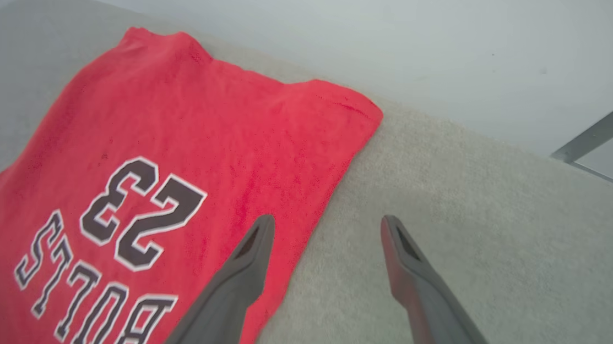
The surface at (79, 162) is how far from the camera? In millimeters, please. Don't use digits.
Two hundred eighty-two millimetres.

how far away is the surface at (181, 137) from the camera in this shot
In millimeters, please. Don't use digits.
Two hundred eighty-one millimetres.

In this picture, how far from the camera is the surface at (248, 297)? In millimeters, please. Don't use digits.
Eighty-four millimetres.

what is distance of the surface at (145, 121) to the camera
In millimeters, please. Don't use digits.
Two hundred ninety-four millimetres.

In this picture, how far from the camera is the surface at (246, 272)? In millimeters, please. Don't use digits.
Eighty-three millimetres.

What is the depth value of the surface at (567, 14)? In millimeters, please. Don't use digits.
Two hundred fifty-three millimetres.

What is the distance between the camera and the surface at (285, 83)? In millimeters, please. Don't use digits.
Three hundred one millimetres.

